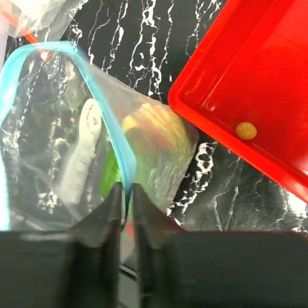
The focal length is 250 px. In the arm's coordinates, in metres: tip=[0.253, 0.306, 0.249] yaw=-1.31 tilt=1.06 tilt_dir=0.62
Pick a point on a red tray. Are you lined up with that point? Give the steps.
Red tray: at (269, 57)
Spot straight below the gripper: (221, 182)
Gap right in the picture ≈ 0.068 m
Gap up in the picture ≈ 0.157 m
Picture right, in the arm's axes = (cos(yaw), sin(yaw)) = (cos(-1.31), sin(-1.31)) = (0.258, -0.966)
Picture up, in the arm's axes = (-sin(yaw), cos(yaw)) = (0.966, 0.258)
Move = gap right × picture right + gap up × picture up = 0.068 × (0.258, -0.966) + 0.157 × (0.966, 0.258) = (0.169, -0.025) m
Target = tip + move = (0.253, 0.306) + (0.169, -0.025) = (0.422, 0.281) m
Distance to move = √(0.169² + (-0.025)²) = 0.171 m
Lined up (within 0.02 m)? 0.171 ≥ 0.02, so no
